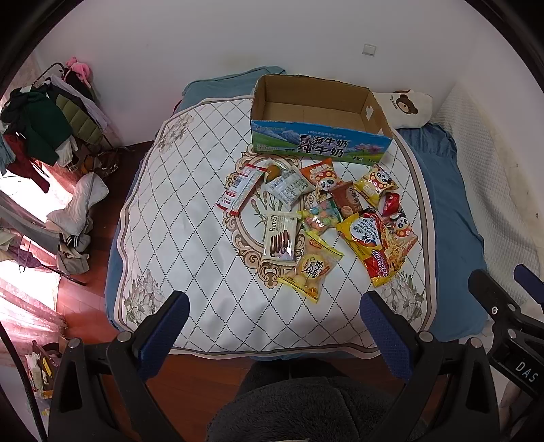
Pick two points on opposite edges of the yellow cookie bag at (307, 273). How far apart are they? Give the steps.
True span ≈ 11.6 cm
Edges: (297, 291), (325, 242)
Span in the image = √((325 - 297)² + (291 - 242)²) = 56 px
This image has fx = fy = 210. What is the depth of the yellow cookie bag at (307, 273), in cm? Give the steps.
Distance from the camera = focal length · true span / span in the image = 210 · 11.6 / 56 = 43.5 cm
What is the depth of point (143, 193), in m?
0.479
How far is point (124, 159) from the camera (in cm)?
161.3
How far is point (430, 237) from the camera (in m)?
0.433
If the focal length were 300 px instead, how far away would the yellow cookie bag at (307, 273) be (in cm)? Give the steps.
Distance from the camera = focal length · true span / span in the image = 300 · 11.6 / 56 = 62.1 cm
